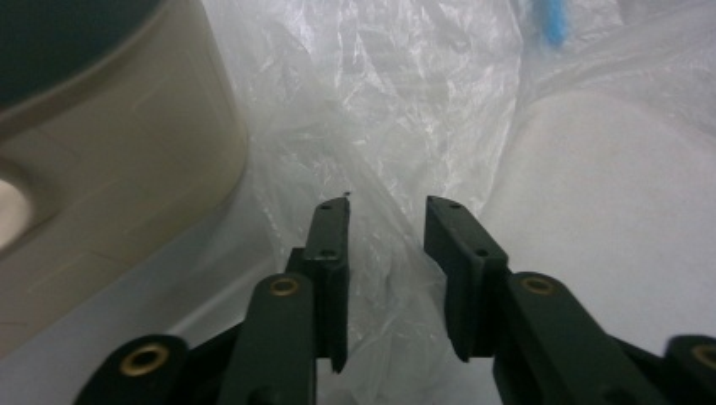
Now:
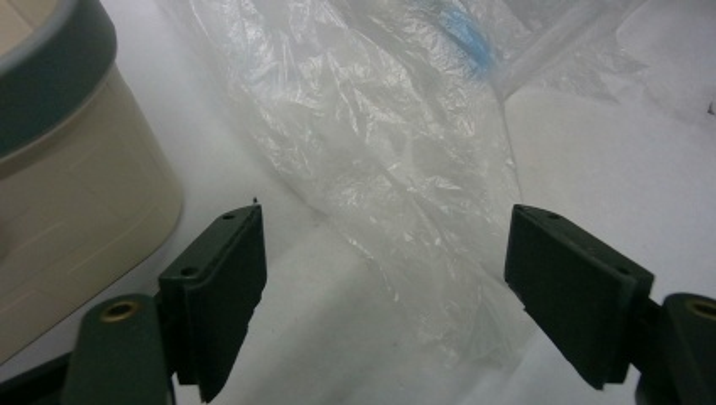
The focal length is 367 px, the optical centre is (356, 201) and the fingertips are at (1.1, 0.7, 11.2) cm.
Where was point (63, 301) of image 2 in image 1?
[117, 262]
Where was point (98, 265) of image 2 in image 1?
[156, 226]
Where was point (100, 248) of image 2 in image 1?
[159, 208]
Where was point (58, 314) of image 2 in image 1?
[111, 275]
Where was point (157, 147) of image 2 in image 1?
[227, 84]
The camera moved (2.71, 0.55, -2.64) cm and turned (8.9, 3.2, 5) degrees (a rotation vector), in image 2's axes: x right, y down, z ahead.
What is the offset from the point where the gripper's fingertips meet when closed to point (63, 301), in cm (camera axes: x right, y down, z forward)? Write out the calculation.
Same point in image 1: (117, 262)
Lens distortion: small
With the camera's turn undone = (117, 262) rotated by (-8.9, -3.2, -5) degrees = (84, 350)
Disparity in y = 350 − 301 = 49 px
Pixels from centre = 350 − 201 = 149 px
Depth = (focal length × move down − pixels from centre × move ahead) ÷ disparity = (367 × 0.55 − 149 × (-2.64)) ÷ 49 = (201.85 − (-393.36)) ÷ 49 = 595.21 ÷ 49 = 12.1 cm
Right of the camera = (x − centre x) × depth ÷ focal length = (63 − 356) × 12.1 ÷ 367 = -9.7 cm
Down from the camera = (y − centre y) × depth ÷ focal length = (301 − 201) × 12.1 ÷ 367 = 3.3 cm
From the fingertips = (right, down, depth) − fingertips = (-9.7, 3.3, 12.1) − (1.1, 0.7, 11.2) = (-10.8, 2.6, 0.9) cm
Would the fingertips close on that exact spot? no
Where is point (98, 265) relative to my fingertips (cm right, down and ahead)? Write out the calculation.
Same point in image 1: (156, 226)
Lens distortion: small
With the camera's turn undone = (156, 226) rotated by (-8.9, -3.2, -5) degrees = (128, 306)
Disparity in y = 306 − 265 = 41 px
Pixels from centre = 306 − 201 = 105 px
Depth = (focal length × move down − pixels from centre × move ahead) ÷ disparity = (367 × 0.55 − 105 × (-2.64)) ÷ 41 = (201.85 − (-277.2)) ÷ 41 = 479.05 ÷ 41 = 11.7 cm
Right of the camera = (x − centre x) × depth ÷ focal length = (98 − 356) × 11.7 ÷ 367 = -8.2 cm
Down from the camera = (y − centre y) × depth ÷ focal length = (265 − 201) × 11.7 ÷ 367 = 2.0 cm
From the fingertips = (right, down, depth) − fingertips = (-8.2, 2.0, 11.7) − (1.1, 0.7, 11.2) = (-9.3, 1.3, 0.5) cm
Would the fingertips close on that exact spot? no
